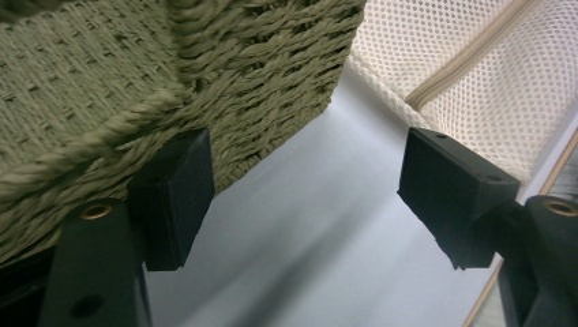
Operator: Quick sanity check: the point at (209, 269) more than 8.2 cm out from the camera?
Robot: yes
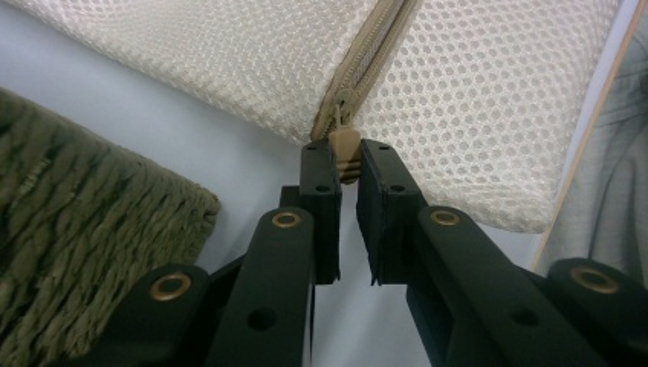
Operator: Quick sanity check: the point at (326, 211) more than 20 cm out from the camera?
Robot: no
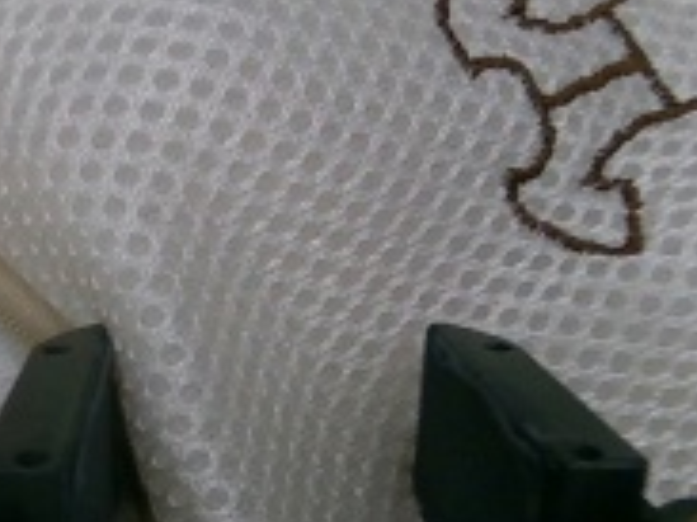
Operator: Quick sanity check: the point at (489, 200) more than 5.9 cm out from the camera?
Robot: yes
